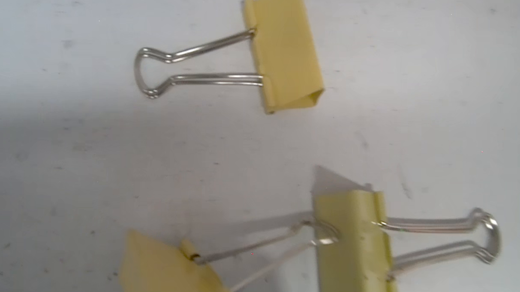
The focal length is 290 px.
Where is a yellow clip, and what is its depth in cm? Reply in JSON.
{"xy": [289, 78], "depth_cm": 12.7}
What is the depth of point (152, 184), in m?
0.122
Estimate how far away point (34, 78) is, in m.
0.119
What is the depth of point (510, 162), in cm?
15.9
